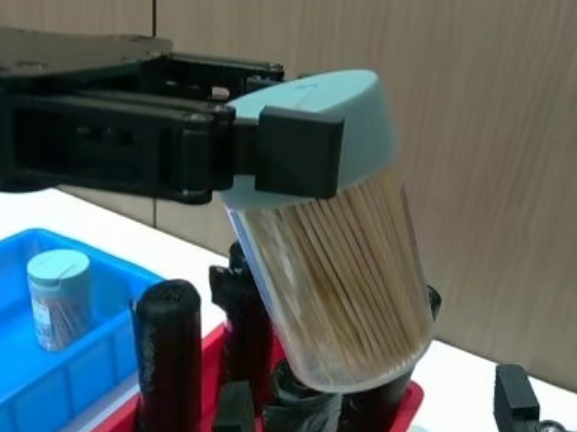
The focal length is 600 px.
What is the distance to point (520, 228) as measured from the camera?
54.0 centimetres

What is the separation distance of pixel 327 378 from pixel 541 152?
1.354ft

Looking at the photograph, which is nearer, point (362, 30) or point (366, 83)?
point (366, 83)

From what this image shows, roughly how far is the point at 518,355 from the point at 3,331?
50.0 cm

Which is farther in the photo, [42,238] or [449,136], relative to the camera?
[42,238]

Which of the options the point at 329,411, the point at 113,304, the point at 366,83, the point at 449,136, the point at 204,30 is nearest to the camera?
the point at 366,83

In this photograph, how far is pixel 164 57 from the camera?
170mm

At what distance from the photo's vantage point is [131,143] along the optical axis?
0.125 meters

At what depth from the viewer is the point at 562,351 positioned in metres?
0.562

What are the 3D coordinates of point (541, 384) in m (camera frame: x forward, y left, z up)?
(0.578, -0.257, -0.172)

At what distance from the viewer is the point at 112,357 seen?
1.683 ft

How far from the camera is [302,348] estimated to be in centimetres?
16.7

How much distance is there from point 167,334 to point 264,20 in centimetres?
36.3

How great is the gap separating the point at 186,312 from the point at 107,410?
7.55 inches

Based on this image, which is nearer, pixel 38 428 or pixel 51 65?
pixel 51 65

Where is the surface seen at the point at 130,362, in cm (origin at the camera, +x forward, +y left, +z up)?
(53.7, 13.6, -12.7)

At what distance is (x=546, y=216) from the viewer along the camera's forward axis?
0.524 m

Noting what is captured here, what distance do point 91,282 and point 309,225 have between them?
0.485 m

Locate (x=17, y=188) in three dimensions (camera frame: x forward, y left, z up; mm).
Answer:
(133, 57, 6)

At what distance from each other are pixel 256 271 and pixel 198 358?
24.4 centimetres

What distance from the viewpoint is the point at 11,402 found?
1.406 ft

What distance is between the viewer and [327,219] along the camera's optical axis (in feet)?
0.484

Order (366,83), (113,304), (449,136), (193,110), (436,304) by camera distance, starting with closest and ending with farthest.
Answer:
(193,110), (366,83), (436,304), (449,136), (113,304)
